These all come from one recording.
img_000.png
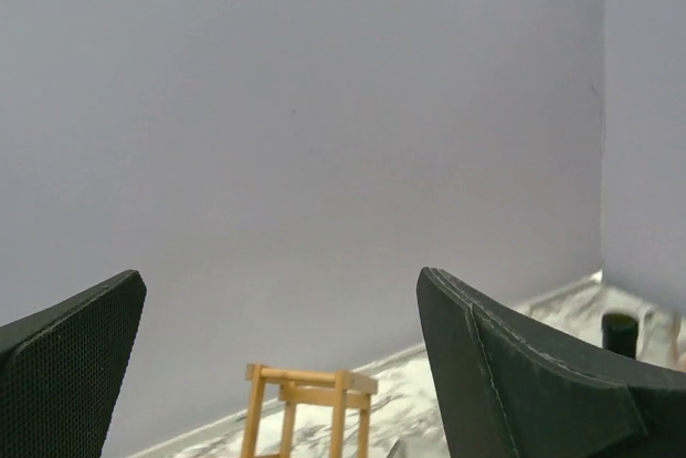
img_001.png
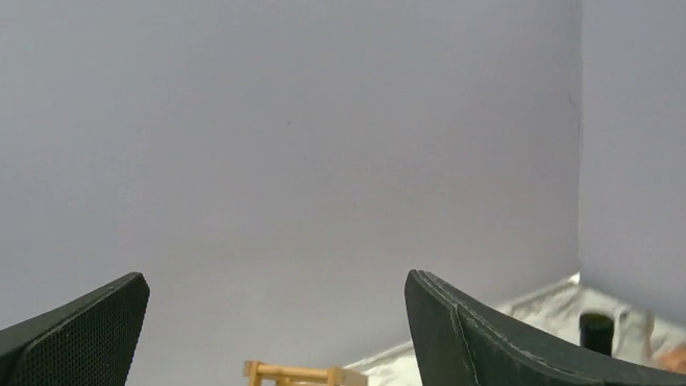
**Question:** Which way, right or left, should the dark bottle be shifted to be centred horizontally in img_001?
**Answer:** Left.

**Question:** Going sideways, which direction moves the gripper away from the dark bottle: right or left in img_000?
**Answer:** Left.

